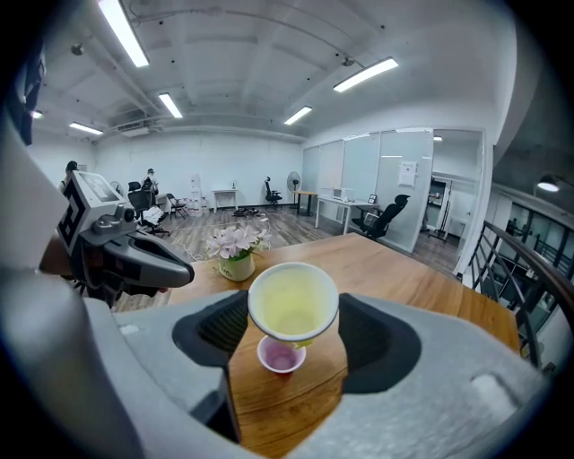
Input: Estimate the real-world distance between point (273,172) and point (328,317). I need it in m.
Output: 5.46
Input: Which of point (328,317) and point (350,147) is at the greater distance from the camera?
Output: point (350,147)
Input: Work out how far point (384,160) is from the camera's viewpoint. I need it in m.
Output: 2.45
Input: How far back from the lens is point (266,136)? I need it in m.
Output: 4.59
